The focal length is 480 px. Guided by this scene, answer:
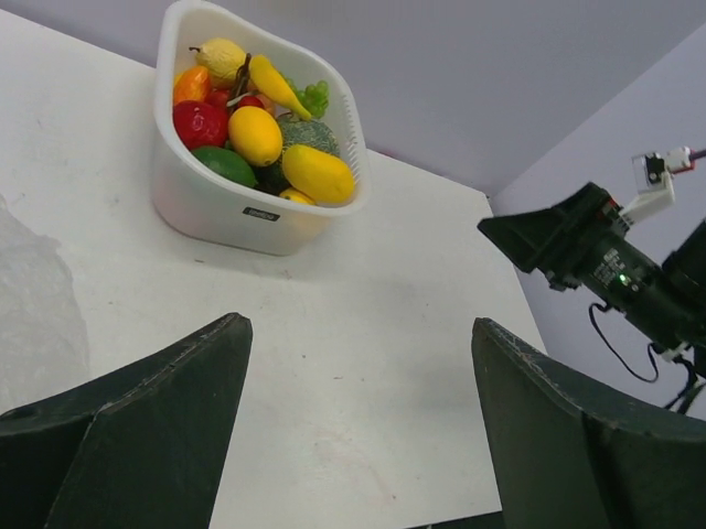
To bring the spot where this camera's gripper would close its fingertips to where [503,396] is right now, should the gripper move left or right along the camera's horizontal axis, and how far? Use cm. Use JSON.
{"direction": "right", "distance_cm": 3.3}

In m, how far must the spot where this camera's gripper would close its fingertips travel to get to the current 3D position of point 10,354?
0.457

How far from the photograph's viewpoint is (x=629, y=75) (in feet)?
3.094

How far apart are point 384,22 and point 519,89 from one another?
1.058ft

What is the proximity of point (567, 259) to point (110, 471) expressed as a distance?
43.6 centimetres

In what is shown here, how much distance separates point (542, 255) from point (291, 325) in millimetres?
351

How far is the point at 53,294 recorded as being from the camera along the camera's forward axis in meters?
0.511

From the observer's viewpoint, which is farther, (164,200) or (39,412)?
(164,200)

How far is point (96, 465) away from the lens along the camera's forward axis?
71 mm

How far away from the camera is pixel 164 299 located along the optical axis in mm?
576

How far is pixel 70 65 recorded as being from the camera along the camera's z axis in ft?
2.236

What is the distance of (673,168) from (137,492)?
0.468 metres

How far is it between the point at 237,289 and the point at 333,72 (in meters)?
0.393

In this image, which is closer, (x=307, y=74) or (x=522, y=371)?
(x=522, y=371)

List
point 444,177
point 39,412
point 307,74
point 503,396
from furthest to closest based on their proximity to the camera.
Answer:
point 444,177, point 307,74, point 503,396, point 39,412

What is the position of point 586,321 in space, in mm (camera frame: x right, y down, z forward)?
(474, 115, 942)

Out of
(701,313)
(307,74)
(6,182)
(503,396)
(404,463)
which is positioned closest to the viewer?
(503,396)

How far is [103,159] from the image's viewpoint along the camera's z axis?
63.1 cm

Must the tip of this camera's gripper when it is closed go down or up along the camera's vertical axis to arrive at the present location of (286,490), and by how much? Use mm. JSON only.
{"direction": "down", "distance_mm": 234}

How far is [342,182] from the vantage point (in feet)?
2.072

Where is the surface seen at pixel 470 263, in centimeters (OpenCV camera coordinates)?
(24.4, -0.1, 97.9)

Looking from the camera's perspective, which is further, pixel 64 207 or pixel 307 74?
pixel 307 74

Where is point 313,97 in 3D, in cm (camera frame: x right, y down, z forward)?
(-6.1, -26.3, 75.8)

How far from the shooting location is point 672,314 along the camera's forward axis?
0.391 meters

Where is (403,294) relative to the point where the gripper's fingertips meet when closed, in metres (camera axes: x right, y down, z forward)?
(0.085, 0.033, 0.664)

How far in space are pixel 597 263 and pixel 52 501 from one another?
45.4 cm

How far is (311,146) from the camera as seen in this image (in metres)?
0.651
